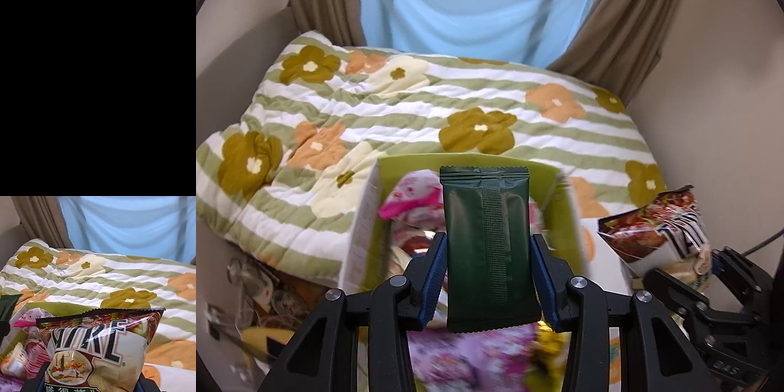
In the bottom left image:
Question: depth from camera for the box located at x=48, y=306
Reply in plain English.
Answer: 36.6 centimeters or so.

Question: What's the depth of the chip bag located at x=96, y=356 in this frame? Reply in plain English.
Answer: That's 8.3 centimeters.

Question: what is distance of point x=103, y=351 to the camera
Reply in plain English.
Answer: Point x=103, y=351 sits about 8.4 centimeters away.

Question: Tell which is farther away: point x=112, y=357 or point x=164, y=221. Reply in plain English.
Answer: Point x=164, y=221.

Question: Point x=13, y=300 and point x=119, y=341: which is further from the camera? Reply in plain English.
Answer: That's point x=13, y=300.

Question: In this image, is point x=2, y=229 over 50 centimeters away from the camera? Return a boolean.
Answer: True

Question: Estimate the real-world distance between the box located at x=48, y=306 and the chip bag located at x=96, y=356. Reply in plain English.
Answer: Looks like 30.8 centimeters.

